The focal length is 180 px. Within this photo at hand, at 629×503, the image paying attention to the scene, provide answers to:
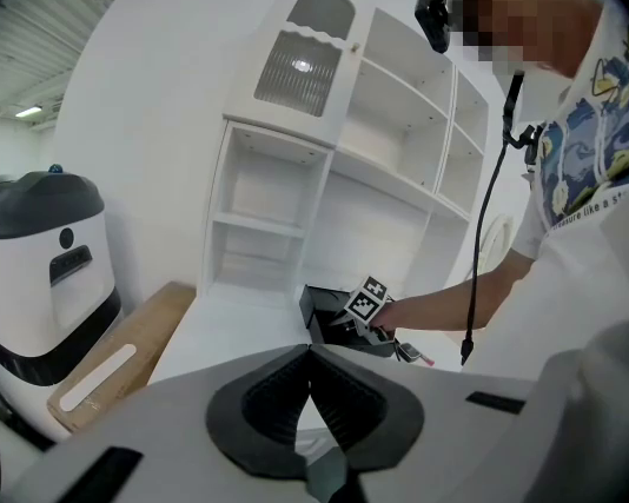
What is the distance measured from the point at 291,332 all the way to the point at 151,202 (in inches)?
28.14

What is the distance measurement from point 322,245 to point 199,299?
50.6 centimetres

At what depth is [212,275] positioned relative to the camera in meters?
0.52

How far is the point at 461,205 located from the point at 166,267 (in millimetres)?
1300

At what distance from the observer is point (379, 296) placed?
1.165 feet

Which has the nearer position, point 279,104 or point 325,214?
point 279,104

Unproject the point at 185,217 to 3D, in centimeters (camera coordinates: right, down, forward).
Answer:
(-48.5, -13.4, 57.7)

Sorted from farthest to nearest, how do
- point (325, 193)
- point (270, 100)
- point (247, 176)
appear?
1. point (325, 193)
2. point (247, 176)
3. point (270, 100)

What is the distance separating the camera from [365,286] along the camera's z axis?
364mm

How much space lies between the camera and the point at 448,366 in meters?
0.44

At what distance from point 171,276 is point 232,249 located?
30.3 centimetres

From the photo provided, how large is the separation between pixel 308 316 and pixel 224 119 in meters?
0.56

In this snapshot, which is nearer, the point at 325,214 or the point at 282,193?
the point at 282,193

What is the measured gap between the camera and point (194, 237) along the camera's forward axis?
603 millimetres

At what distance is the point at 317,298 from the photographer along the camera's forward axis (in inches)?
21.12

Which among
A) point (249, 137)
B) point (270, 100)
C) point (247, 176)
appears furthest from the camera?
point (247, 176)

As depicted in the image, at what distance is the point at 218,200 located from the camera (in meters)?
0.42

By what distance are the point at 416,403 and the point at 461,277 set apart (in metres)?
1.46

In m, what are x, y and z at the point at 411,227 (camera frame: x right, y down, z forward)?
(0.488, -0.121, 0.832)

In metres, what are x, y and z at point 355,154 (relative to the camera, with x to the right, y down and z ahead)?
(0.110, -0.261, 0.444)

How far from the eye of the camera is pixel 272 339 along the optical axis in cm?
40.5

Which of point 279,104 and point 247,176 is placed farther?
point 247,176

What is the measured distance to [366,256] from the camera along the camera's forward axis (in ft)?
2.69
